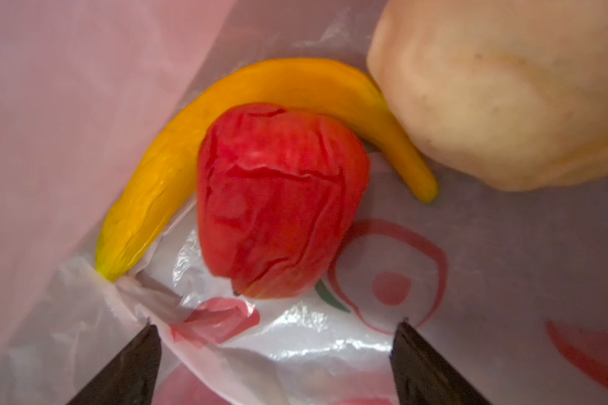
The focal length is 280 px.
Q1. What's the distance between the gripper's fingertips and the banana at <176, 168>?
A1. 9.8cm

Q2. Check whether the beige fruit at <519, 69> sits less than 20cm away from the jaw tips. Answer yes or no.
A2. yes

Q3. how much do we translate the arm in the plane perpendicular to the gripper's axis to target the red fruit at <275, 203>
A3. right 0.1cm, up 4.2cm

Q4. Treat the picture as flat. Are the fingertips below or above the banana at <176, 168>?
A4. below

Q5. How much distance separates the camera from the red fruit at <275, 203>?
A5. 9.1cm

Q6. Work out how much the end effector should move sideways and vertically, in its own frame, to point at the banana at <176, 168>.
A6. left 5.3cm, up 2.7cm

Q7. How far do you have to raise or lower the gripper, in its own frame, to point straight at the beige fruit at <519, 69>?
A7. up 8.0cm

